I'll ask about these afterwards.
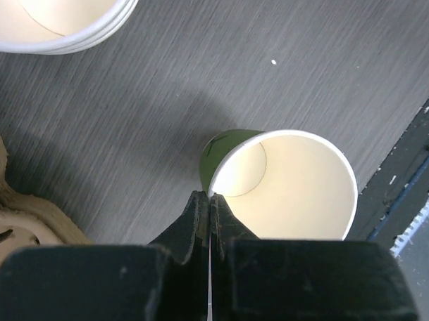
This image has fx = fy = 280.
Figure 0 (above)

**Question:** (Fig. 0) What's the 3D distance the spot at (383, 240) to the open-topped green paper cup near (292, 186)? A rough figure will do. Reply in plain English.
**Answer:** Best guess: 26 cm.

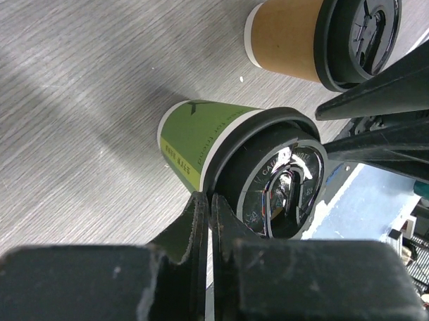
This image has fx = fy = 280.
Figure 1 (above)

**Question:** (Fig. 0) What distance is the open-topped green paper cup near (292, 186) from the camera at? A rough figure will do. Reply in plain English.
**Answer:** Somewhere near 20 cm.

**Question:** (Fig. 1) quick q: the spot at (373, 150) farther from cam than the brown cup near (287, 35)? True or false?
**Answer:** False.

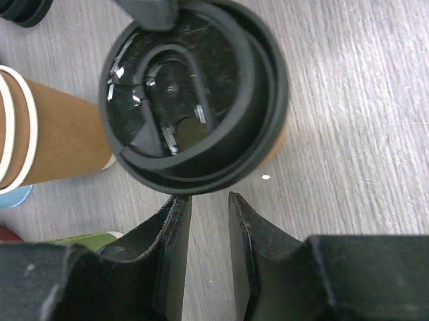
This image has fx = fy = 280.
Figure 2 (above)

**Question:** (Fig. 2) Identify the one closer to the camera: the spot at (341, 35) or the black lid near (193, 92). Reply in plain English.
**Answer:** The black lid near (193, 92) is closer to the camera.

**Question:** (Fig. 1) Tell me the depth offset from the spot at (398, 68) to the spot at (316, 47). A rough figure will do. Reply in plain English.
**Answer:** Looks like 5 cm.

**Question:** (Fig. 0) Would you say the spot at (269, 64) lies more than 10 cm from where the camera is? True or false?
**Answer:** True.

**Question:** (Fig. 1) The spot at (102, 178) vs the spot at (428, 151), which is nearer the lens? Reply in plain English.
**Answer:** Going with the spot at (428, 151).

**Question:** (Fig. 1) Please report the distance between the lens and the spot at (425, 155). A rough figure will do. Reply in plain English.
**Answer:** Roughly 15 cm.

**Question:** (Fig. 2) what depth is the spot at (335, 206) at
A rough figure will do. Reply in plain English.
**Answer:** It's roughly 18 cm from the lens.

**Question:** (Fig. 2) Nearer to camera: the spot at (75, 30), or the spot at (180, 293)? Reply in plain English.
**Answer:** The closer one is the spot at (180, 293).

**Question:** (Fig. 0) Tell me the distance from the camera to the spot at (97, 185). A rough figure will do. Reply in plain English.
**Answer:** Looks like 25 cm.

